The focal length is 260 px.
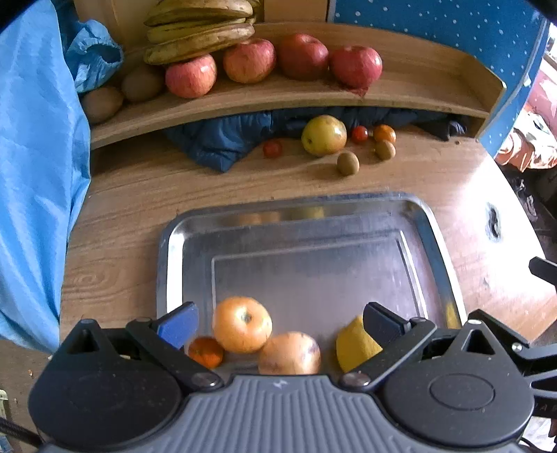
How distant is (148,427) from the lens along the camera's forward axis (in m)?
0.038

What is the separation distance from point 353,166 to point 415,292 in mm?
161

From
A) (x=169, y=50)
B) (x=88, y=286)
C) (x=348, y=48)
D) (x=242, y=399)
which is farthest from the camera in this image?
(x=348, y=48)

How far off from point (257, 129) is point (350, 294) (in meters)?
0.221

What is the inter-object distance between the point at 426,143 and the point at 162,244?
0.399 metres

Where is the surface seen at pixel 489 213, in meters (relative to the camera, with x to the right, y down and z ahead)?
(0.309, -0.042, 0.288)

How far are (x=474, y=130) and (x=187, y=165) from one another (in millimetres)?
500

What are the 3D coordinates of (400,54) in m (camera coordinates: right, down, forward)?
(0.197, -0.308, 0.308)

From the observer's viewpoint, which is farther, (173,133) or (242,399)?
(173,133)

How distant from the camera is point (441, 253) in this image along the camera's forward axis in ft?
0.805

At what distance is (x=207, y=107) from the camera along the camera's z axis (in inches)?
10.46

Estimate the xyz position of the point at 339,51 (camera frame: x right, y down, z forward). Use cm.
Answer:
(7.5, -24.3, 25.8)

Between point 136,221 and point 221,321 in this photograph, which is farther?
point 136,221

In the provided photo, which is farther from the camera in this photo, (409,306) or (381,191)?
(381,191)

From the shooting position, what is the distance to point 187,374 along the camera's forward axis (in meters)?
0.062

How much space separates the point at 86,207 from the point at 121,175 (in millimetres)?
69

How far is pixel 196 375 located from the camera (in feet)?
0.202

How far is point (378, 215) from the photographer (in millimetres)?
278

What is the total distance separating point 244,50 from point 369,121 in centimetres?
19.6

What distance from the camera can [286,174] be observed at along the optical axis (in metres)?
0.304

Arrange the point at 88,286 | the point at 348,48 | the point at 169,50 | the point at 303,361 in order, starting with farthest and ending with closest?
the point at 348,48
the point at 88,286
the point at 169,50
the point at 303,361

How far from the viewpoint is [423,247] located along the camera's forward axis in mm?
262

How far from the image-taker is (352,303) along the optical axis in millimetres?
236
